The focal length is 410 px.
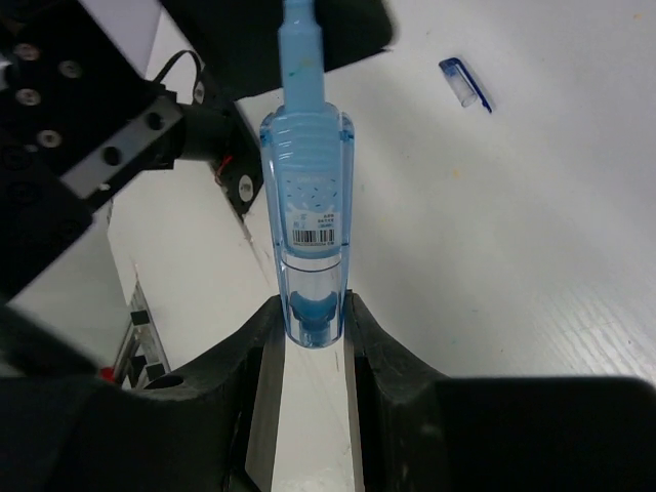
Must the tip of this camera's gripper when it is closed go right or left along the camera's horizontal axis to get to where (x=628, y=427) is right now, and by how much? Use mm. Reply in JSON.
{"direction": "right", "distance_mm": 28}

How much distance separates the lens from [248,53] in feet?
0.42

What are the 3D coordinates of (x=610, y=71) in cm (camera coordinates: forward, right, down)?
(19.6, 13.7, -8.7)

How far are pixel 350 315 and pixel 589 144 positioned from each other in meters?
0.17

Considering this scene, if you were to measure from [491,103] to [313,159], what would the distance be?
0.18 metres

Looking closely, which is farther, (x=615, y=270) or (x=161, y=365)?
(x=161, y=365)

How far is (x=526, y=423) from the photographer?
0.03 m

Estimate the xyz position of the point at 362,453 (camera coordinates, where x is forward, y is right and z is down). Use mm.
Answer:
(71, 6, 36)

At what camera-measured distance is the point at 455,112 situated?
263 mm

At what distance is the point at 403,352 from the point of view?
0.301 ft

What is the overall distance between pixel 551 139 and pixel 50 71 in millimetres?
228

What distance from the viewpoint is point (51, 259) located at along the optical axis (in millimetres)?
117

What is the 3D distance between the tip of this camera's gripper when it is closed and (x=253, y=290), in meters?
0.35

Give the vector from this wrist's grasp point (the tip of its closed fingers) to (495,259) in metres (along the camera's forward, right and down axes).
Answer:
(0.101, 0.108, -0.012)

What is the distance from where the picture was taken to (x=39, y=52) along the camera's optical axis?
0.12 m

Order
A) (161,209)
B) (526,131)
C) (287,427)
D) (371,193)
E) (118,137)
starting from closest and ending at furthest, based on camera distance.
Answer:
(118,137) < (526,131) < (371,193) < (287,427) < (161,209)

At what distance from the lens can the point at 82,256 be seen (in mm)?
1092

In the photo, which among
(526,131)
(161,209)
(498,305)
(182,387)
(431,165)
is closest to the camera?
(182,387)

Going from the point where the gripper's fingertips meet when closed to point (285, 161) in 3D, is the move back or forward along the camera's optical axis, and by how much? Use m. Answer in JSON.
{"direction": "back", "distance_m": 0.035}

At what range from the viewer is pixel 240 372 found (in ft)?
0.26

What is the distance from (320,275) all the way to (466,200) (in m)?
0.16

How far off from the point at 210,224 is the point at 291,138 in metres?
0.47

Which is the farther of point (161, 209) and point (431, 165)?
point (161, 209)

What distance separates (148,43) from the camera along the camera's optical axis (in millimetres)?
639

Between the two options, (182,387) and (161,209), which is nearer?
(182,387)

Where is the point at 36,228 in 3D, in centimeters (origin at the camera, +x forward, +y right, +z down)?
(11.3, -8.3, -0.6)

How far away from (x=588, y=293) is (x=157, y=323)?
0.73 metres
